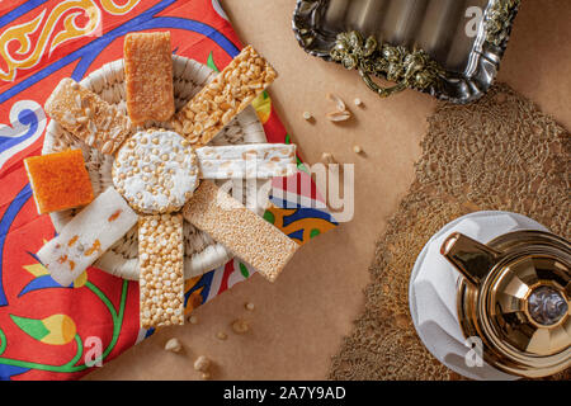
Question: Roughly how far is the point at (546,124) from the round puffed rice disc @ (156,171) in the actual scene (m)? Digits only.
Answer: 0.406

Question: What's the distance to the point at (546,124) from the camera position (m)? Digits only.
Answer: 0.728

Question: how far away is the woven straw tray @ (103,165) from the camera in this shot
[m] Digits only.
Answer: 0.640

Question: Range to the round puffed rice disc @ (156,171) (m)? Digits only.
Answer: 0.631

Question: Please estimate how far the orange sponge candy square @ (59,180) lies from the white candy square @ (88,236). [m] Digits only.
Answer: 0.056

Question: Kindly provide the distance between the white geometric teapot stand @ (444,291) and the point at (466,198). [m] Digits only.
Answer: 0.152

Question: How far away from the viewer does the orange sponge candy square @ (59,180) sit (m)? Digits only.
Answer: 0.606

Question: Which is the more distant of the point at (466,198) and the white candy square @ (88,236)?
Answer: point at (466,198)

